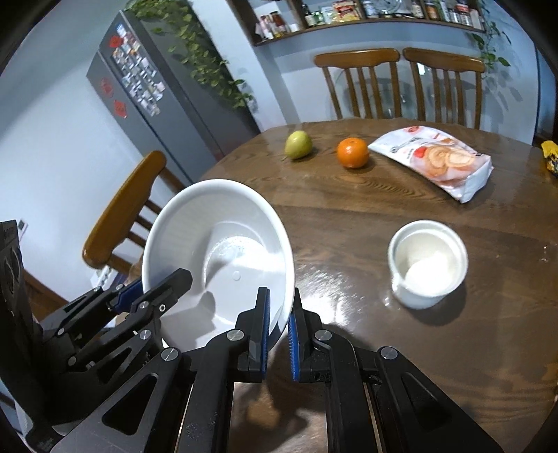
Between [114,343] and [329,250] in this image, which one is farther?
[329,250]

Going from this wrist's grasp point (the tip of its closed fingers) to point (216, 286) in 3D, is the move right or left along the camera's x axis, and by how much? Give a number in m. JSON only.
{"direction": "left", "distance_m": 0.048}

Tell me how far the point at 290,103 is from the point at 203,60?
25.91 inches

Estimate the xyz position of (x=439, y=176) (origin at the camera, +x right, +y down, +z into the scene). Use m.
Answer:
(0.239, -0.090, 0.239)

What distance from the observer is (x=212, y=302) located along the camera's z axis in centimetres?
15.7

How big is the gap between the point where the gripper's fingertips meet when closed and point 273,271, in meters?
0.019

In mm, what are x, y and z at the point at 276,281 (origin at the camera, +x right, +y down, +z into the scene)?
(0, 27, 137)

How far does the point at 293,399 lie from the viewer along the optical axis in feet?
0.612

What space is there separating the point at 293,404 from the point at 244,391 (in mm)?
62

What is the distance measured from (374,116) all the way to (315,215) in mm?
1015

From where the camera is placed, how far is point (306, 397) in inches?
7.22

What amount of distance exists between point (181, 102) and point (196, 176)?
60.7cm

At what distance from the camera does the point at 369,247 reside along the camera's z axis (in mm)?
265

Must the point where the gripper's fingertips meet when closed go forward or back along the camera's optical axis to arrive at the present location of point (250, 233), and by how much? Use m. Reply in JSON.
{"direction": "forward", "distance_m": 0.025}

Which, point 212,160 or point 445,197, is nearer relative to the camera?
point 445,197

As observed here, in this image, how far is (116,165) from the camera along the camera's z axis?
1.321 m

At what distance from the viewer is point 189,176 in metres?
1.465

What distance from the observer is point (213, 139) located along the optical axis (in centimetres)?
115.0

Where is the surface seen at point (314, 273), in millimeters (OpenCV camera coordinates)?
(49, 46, 275)

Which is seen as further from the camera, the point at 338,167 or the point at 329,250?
the point at 338,167

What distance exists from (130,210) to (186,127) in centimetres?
76.1

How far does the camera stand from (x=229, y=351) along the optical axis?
69 mm

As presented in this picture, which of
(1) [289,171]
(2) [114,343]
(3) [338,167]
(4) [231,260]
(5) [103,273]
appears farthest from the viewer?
(5) [103,273]

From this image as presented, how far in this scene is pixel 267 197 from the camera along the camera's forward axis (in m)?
0.404

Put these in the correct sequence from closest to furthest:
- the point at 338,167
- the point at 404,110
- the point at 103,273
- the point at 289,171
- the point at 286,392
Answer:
the point at 286,392 < the point at 338,167 < the point at 289,171 < the point at 404,110 < the point at 103,273

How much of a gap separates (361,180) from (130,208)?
0.605 m

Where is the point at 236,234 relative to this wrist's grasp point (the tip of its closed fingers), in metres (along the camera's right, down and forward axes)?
(-0.031, -0.039, 0.029)
